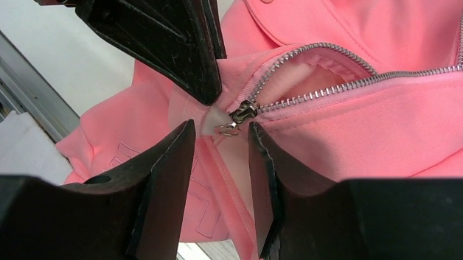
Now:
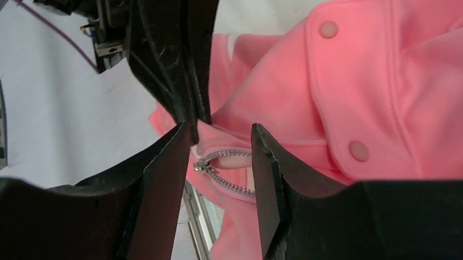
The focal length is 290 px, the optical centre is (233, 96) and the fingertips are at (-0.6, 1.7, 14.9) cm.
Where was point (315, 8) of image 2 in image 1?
out of view
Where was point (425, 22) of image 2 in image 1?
out of view
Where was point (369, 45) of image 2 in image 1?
[305, 0]
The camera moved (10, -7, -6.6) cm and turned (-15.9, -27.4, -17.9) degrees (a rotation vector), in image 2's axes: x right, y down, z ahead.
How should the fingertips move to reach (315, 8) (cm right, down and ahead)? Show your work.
Same point in image 1: out of view, so can't triangulate
Estimated depth ~ 26.4 cm
Right of the camera ~ 7.6 cm
Down from the camera ~ -8.1 cm
Offset = (right, down, depth) - fingertips = (7.6, -8.1, 26.4) - (-0.6, 1.7, 14.9) = (8.2, -9.8, 11.5) cm
Between the fingers? no
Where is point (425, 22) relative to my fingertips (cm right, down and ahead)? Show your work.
Same point in image 1: out of view, so can't triangulate
Estimated depth ~ 24.7 cm
Right of the camera ~ 16.6 cm
Down from the camera ~ -6.4 cm
Offset = (right, down, depth) - fingertips = (16.6, -6.4, 24.7) - (-0.6, 1.7, 14.9) = (17.2, -8.1, 9.8) cm
Between the fingers? no
